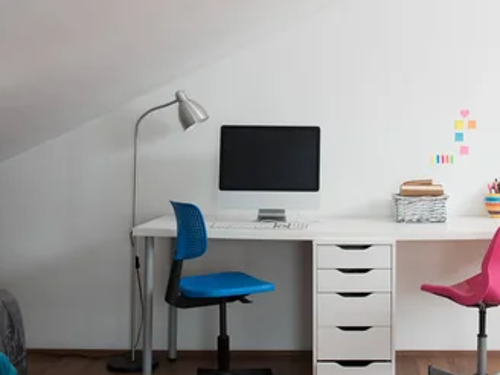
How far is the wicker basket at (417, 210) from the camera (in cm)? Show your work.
Endpoints: (394, 208), (447, 209)
Actual size: about 25.4 cm
Size in the image = sqrt((447 - 394)^2 + (209 - 208)^2) = 53 px
Focal length: about 900 px
Distance = focal length * actual size / size in the image = 900 * 25.4 / 53 = 431.3 cm
